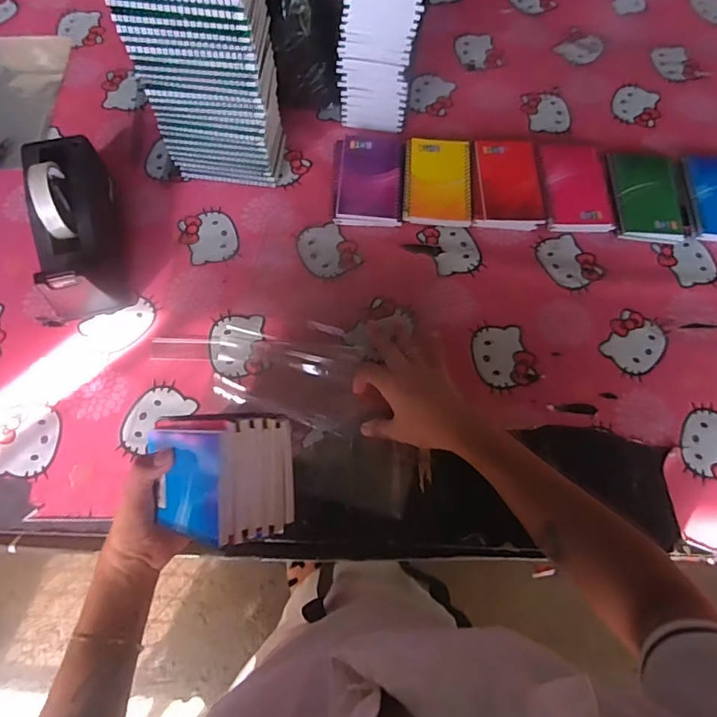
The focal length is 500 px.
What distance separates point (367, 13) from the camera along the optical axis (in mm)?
542

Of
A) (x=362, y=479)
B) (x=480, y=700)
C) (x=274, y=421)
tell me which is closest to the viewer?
(x=480, y=700)

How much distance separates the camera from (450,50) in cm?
77.8

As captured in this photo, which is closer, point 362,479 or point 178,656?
point 362,479

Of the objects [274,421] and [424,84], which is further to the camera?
[424,84]

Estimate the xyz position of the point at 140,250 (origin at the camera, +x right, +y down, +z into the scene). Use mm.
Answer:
(-280, -142, 629)

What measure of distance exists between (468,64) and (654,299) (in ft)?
1.512

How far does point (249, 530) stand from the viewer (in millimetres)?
394

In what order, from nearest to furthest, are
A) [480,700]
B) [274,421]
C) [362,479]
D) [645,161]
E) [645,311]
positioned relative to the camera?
1. [480,700]
2. [274,421]
3. [362,479]
4. [645,311]
5. [645,161]

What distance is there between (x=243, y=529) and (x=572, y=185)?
0.596m

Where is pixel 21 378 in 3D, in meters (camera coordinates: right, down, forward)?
(-0.396, 0.019, 0.588)

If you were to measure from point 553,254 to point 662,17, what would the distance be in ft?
1.761

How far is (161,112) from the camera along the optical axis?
0.574 meters

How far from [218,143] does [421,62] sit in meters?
0.382

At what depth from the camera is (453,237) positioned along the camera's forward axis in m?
0.670

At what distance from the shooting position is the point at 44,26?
0.754 metres

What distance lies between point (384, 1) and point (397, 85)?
0.121 meters

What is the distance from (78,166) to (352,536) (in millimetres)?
537

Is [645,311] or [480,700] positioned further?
[645,311]

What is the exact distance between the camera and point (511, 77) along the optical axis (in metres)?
0.762

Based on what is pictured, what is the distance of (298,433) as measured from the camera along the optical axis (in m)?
0.586

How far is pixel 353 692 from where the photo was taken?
29.0 centimetres

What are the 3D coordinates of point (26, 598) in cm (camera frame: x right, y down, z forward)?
(-84.7, 60.0, 133.2)
